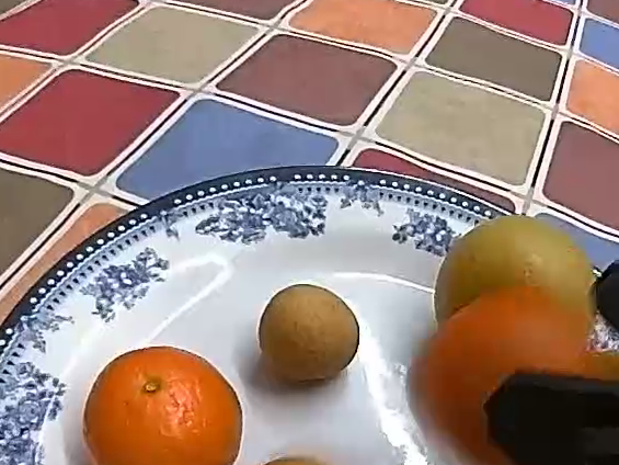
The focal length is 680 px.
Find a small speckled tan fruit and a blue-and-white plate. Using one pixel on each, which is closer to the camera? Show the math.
Small speckled tan fruit: pixel (309, 333), depth ≈ 18.2 cm
Blue-and-white plate: pixel (187, 270), depth ≈ 21.5 cm
Compare the depths: 18.2 < 21.5
Answer: small speckled tan fruit
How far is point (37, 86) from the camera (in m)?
0.30
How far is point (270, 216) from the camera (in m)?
0.23
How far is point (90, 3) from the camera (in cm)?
35.0
